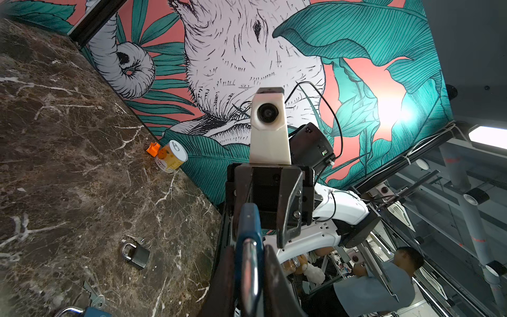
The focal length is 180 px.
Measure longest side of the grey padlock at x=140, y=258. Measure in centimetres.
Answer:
I make the grey padlock at x=140, y=258 about 5.1 centimetres.
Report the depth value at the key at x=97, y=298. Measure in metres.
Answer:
It's about 0.254 metres away.
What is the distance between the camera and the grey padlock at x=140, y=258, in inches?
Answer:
I'd estimate 12.8 inches.
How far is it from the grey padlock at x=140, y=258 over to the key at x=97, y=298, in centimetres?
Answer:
Around 7.5 centimetres.
